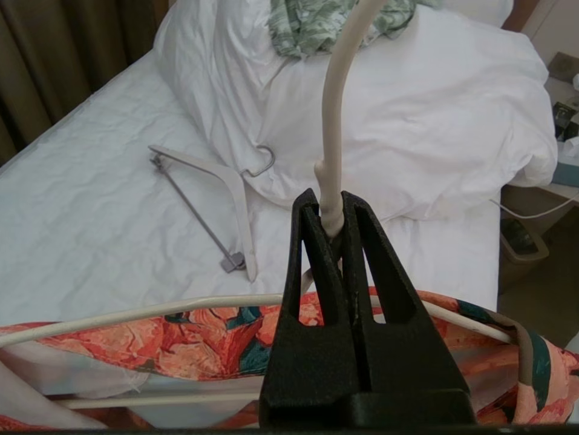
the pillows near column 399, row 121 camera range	85 cm
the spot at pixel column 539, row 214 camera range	133 cm
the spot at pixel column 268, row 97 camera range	89 cm
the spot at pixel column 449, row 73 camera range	87 cm
